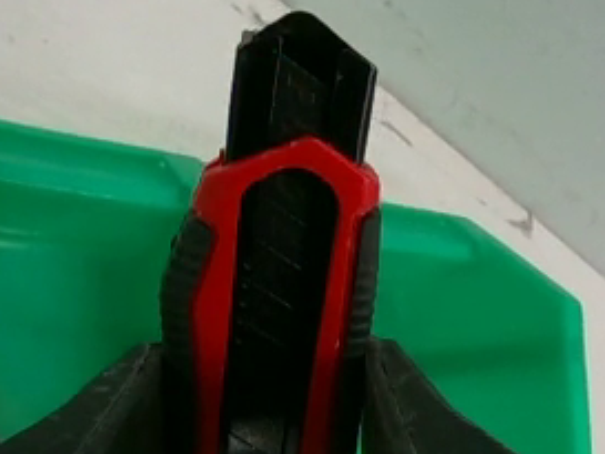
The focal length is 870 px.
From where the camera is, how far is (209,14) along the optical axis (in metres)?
0.314

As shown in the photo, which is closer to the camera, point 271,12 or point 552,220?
point 271,12

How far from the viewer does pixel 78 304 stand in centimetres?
25.2

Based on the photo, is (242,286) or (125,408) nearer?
(125,408)

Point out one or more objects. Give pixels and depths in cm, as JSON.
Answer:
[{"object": "red-handled knife", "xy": [260, 452], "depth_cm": 12.9}]

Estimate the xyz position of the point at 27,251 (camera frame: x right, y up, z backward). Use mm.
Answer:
(-78, -7, -245)

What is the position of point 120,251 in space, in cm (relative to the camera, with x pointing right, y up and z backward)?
(-5.2, -0.7, -24.9)

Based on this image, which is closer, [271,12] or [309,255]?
[309,255]

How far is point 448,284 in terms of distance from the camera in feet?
1.014

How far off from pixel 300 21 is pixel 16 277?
0.145 meters

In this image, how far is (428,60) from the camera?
34.5 cm

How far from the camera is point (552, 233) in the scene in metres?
0.417

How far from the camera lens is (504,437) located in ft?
0.953

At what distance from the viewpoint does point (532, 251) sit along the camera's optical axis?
405mm

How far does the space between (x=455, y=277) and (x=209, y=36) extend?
0.403ft

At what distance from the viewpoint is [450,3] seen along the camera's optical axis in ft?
1.038

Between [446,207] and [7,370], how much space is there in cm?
20.3

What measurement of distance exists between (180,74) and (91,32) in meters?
0.034
